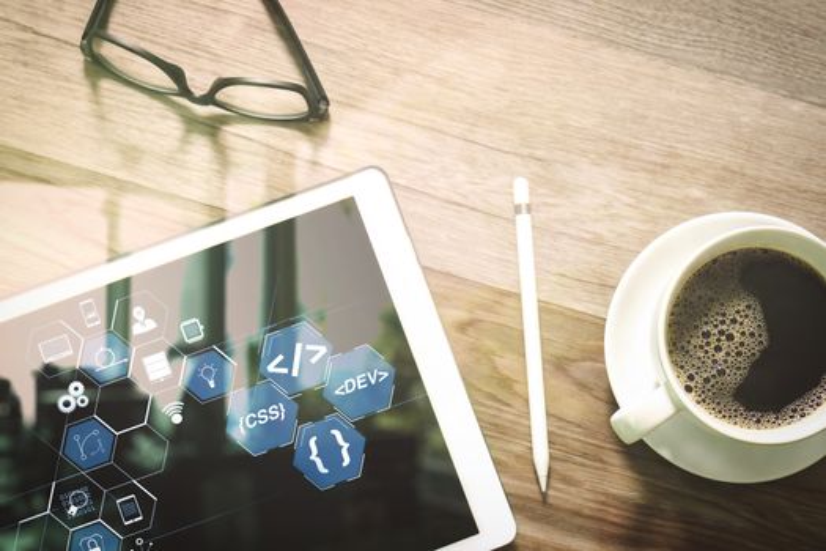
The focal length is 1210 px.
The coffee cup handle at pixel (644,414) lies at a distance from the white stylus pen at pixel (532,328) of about 9cm.
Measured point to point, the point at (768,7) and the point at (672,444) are 24cm apart.
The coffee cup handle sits 57cm from the camera.
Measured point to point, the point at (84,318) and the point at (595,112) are 30cm apart.
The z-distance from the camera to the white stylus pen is 64cm.
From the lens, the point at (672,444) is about 62cm away.
